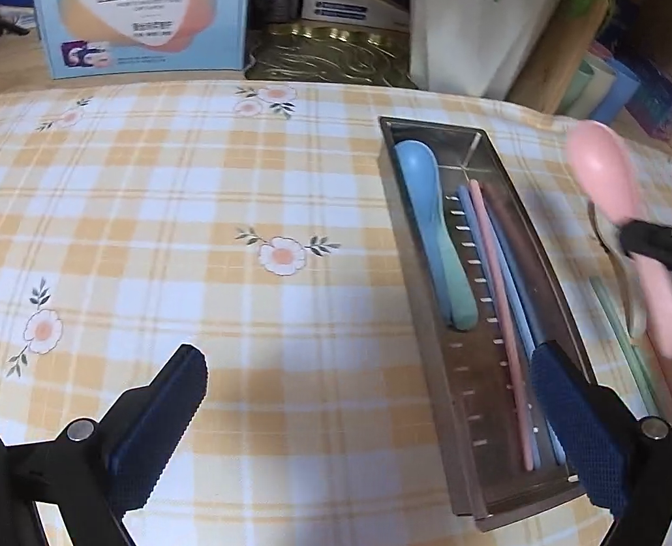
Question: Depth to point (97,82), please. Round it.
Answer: 39 cm

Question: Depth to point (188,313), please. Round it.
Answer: 23 cm

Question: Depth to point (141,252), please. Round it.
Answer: 24 cm

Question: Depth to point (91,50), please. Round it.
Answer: 37 cm

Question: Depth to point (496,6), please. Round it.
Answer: 29 cm

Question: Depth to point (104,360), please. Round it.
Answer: 20 cm

